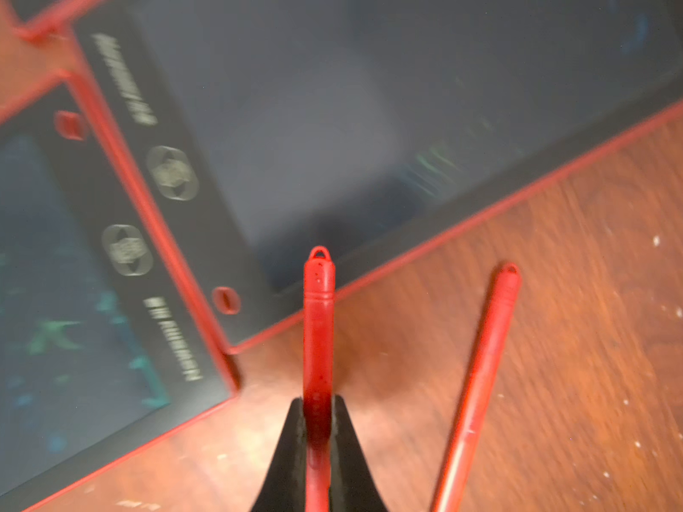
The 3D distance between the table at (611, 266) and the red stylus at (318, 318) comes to 12 cm.
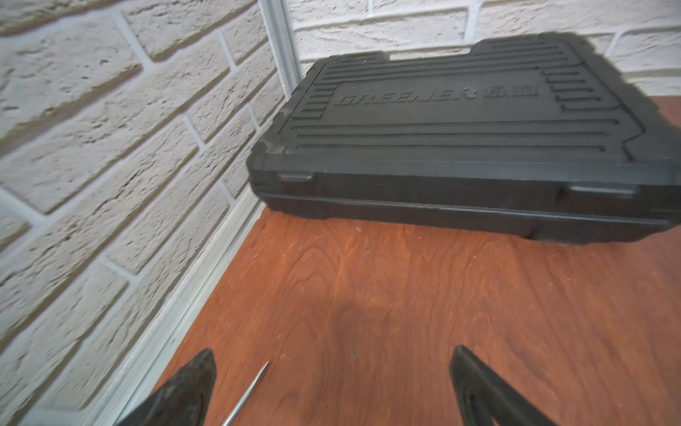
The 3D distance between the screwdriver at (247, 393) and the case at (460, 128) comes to 27 cm.
